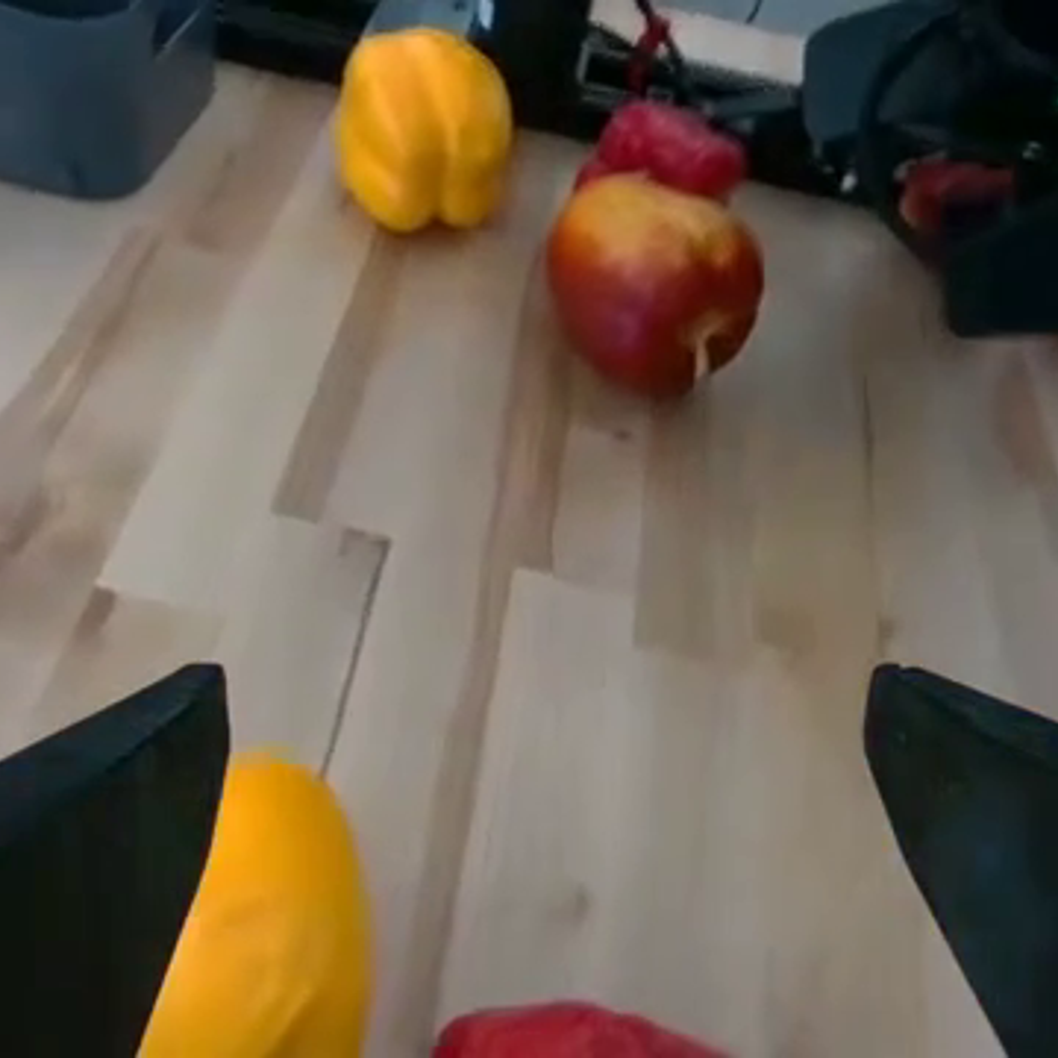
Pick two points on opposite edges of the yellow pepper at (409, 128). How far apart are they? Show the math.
Physical size ≈ 7.6 cm
Edges: (336, 133), (512, 123)
Apparent size = √((512 - 336)² + (133 - 123)²) = 176 px
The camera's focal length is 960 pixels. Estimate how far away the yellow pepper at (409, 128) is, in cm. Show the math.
Distance from the camera = focal length × physical size / apparent size = 960 × 7.6 / 176 = 41.5 cm
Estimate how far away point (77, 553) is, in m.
0.31
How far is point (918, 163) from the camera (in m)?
0.36
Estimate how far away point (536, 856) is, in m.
0.27
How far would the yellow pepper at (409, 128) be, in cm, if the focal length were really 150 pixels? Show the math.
Distance from the camera = focal length × physical size / apparent size = 150 × 7.6 / 176 = 6.5 cm
